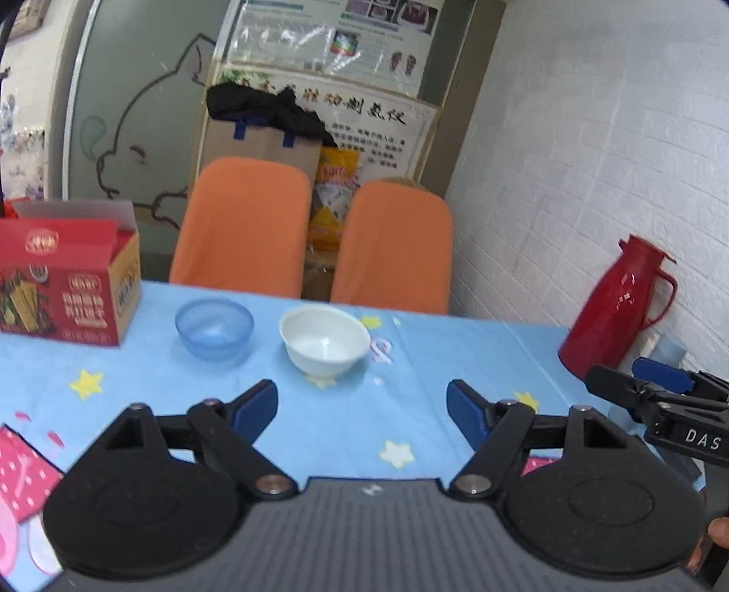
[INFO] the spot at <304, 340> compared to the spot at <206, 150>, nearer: The spot at <304, 340>
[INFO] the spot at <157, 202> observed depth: 48.6 inches
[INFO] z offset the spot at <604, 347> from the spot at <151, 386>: 8.9 inches
